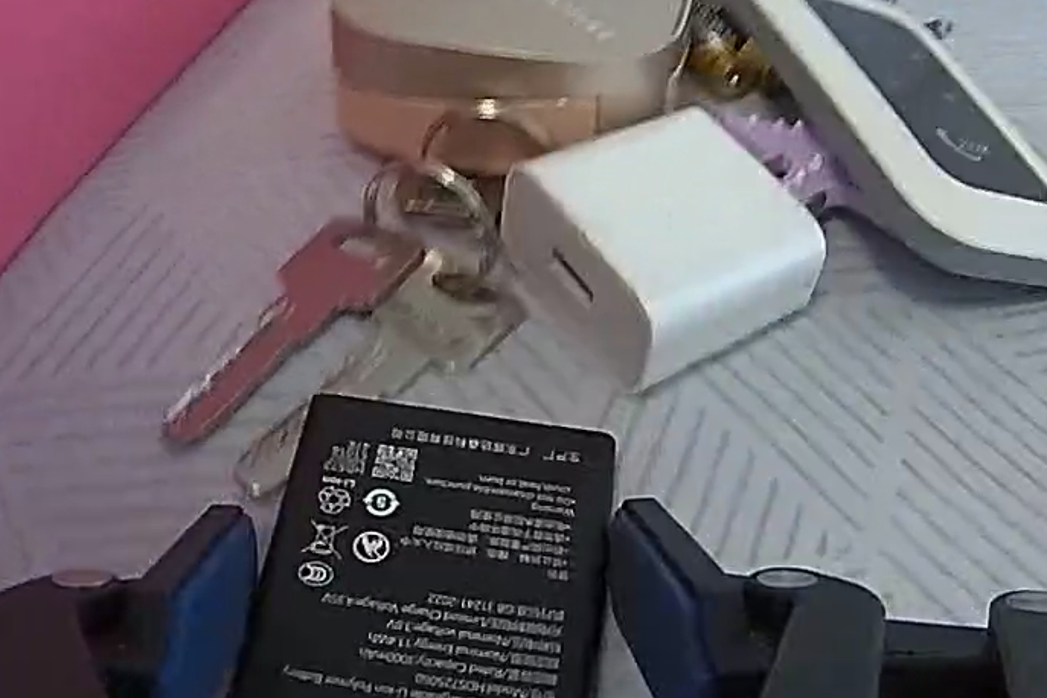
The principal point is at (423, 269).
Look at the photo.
**What would the coordinates of the black battery be in the camera's reference frame (x right, y down, z forward), in cm?**
(-0.1, 3.9, 12.4)

